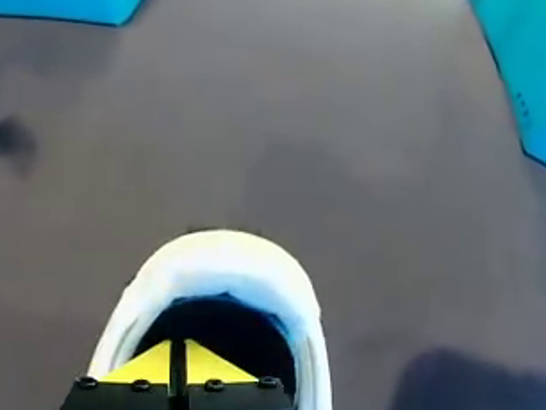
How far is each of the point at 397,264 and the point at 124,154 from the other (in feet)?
0.65

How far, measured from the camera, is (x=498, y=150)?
0.32 meters

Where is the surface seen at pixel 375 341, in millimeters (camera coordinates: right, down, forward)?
(67, 83, 218)

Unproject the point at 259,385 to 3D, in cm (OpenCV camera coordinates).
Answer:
(-0.1, 4.3, 8.2)

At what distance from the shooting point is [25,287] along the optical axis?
18.1cm

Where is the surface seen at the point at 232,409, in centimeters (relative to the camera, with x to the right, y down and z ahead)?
(-0.6, 4.3, 7.1)

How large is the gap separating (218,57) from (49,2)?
0.17 meters

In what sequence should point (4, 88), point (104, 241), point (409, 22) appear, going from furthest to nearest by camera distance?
point (409, 22) > point (4, 88) > point (104, 241)

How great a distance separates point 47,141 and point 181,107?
0.10 m

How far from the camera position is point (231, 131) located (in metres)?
0.26

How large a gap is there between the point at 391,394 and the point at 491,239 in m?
0.15

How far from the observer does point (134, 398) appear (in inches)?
2.85

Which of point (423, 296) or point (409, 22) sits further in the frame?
point (409, 22)

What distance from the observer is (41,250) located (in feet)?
0.63

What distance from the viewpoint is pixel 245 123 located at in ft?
0.86

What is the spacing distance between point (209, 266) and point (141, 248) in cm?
13.0

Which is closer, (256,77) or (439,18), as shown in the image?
(256,77)

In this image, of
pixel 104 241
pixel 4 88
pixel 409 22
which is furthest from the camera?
pixel 409 22

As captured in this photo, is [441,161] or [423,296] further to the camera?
[441,161]

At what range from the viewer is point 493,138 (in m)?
0.33

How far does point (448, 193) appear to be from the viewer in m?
0.28

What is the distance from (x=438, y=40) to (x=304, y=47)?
0.603 ft

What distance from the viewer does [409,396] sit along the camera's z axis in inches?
8.18
